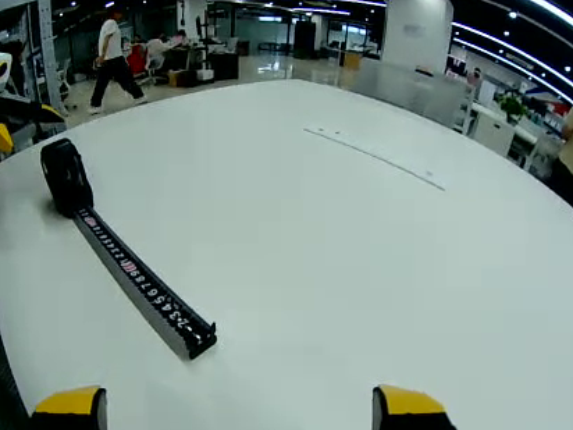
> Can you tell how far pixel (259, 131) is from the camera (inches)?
approximately 21.8in
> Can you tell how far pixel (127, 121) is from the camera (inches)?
approximately 22.7in
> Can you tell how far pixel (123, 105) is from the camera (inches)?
approximately 127.2in
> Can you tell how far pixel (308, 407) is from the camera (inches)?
approximately 6.3in
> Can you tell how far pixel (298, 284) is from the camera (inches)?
approximately 9.7in
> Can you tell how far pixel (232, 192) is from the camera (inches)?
approximately 14.0in
